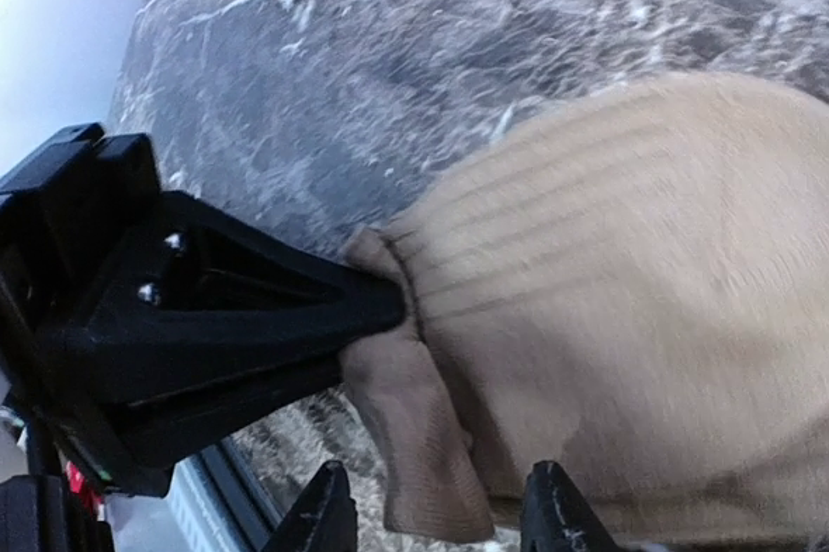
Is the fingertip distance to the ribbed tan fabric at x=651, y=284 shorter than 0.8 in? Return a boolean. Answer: False
